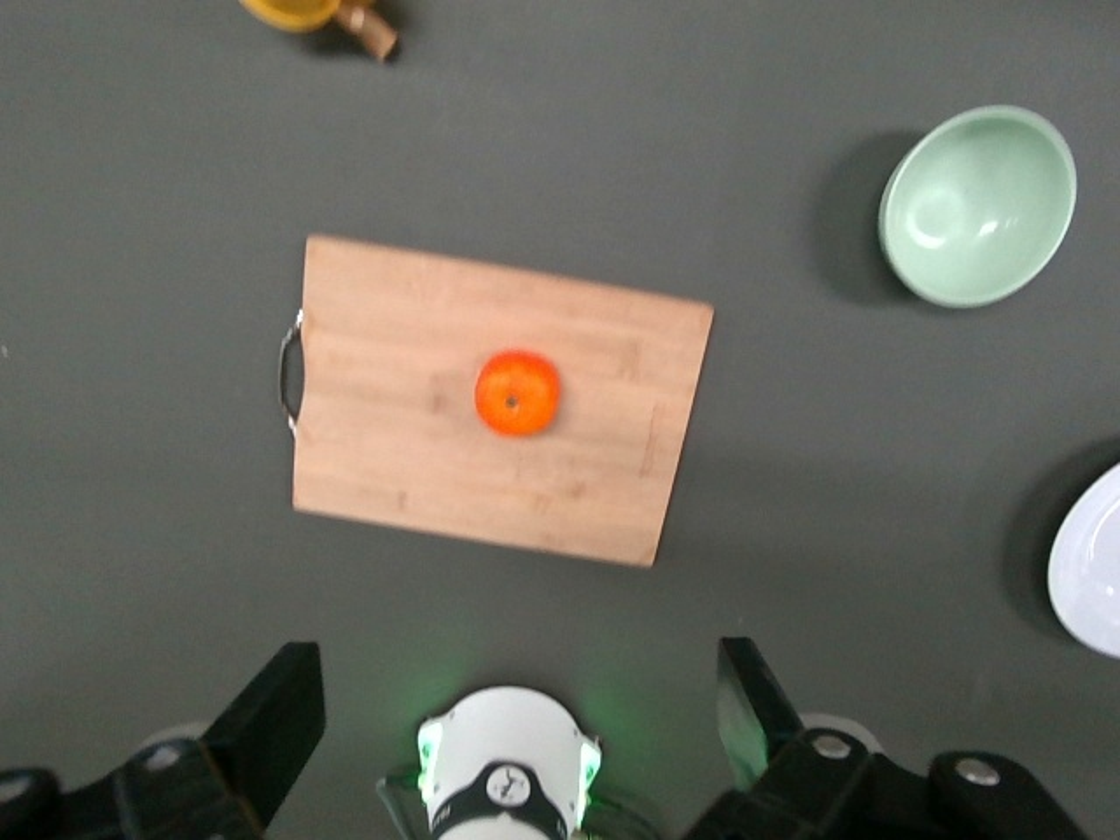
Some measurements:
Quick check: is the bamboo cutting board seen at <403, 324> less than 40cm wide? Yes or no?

yes

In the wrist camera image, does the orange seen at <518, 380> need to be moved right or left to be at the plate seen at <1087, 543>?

right

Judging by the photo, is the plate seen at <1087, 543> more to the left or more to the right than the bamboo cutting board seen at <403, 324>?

right

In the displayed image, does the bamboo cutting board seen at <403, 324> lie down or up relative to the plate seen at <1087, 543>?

up

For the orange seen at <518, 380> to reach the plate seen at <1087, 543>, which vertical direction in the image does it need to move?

down

